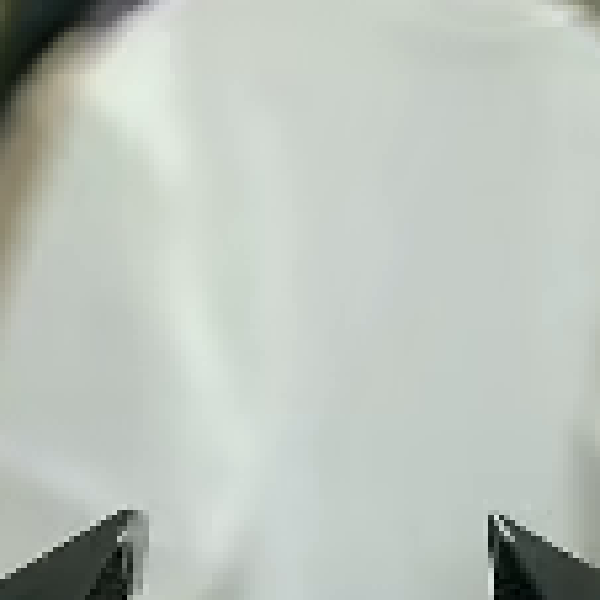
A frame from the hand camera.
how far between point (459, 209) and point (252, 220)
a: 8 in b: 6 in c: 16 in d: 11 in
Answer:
b
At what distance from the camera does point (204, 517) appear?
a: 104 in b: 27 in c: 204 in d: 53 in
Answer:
b
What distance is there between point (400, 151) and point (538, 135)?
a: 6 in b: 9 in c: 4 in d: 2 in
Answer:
c
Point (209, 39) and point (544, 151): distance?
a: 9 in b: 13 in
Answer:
a
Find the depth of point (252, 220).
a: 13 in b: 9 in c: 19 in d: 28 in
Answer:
d
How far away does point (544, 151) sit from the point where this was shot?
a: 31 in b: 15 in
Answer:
a
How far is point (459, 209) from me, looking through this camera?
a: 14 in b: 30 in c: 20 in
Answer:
b
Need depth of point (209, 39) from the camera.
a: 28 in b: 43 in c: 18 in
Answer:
a
